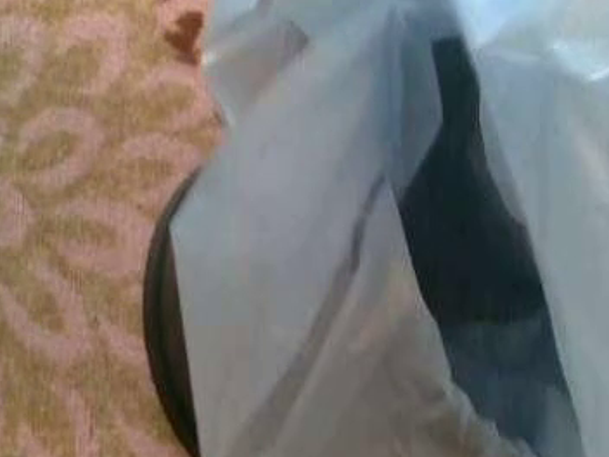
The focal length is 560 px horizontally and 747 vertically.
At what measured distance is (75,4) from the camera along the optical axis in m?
0.453

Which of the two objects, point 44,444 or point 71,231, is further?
point 71,231

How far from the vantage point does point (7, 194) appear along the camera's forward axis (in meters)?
0.389

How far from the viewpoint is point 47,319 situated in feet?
1.255

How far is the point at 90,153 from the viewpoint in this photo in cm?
42.9

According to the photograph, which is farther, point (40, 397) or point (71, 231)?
point (71, 231)

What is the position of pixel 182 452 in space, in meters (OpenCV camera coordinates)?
(-0.092, 0.126, 0.409)

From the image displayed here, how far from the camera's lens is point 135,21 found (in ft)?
1.573

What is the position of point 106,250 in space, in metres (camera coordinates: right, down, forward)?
(-0.149, 0.012, 0.417)

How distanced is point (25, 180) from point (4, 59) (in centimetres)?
7.1

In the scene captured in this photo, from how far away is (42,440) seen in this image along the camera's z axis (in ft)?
1.184

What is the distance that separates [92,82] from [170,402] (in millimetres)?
198

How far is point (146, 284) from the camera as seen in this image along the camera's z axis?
416 millimetres

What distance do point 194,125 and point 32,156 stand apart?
0.133m

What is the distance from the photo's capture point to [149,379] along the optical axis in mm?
409

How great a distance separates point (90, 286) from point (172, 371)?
0.076 m

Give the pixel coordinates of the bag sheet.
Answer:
(416, 229)
